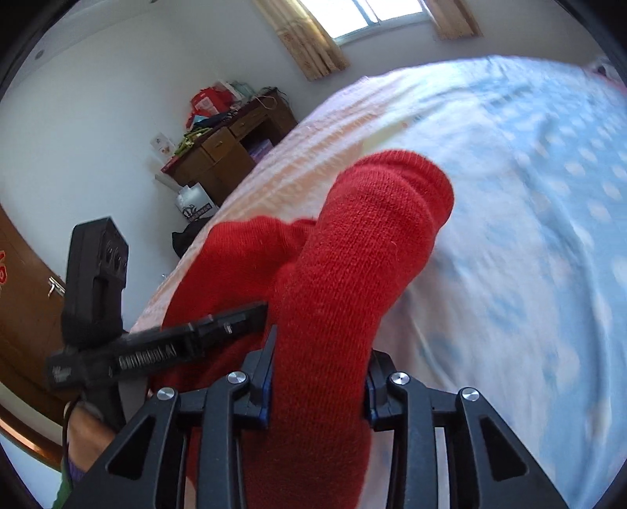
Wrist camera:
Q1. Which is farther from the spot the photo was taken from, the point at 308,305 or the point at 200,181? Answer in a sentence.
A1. It's the point at 200,181.

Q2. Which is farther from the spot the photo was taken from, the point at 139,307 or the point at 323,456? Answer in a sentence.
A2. It's the point at 139,307.

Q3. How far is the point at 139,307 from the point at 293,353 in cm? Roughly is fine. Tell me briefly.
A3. Close to 193 centimetres.

